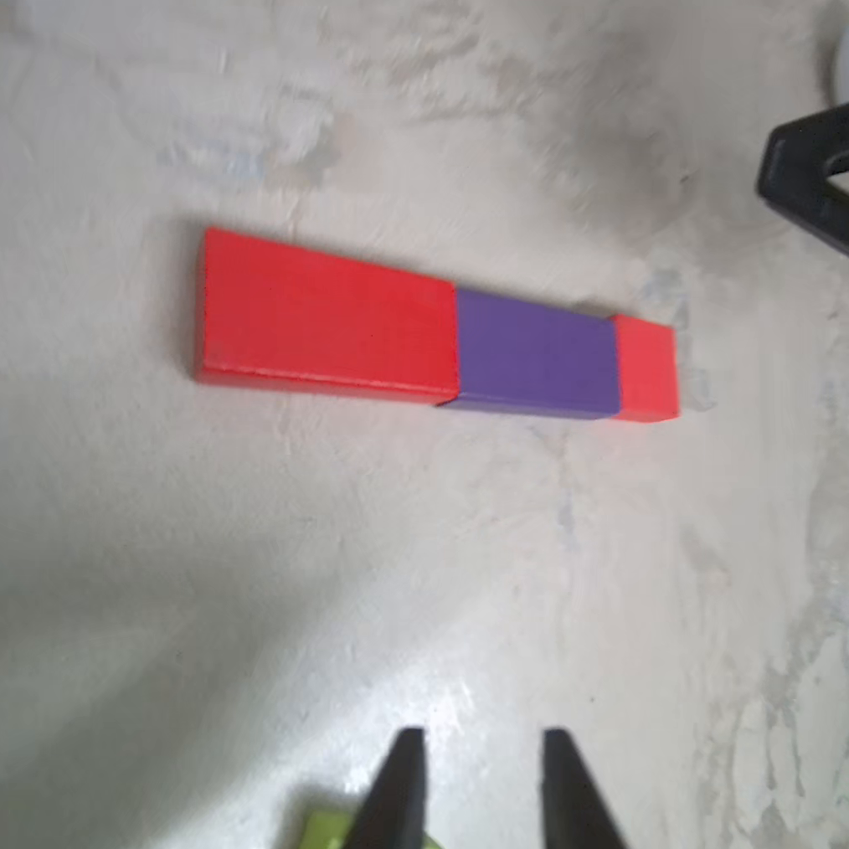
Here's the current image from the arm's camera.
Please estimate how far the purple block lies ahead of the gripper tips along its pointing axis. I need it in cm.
8.8 centimetres
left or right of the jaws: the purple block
right
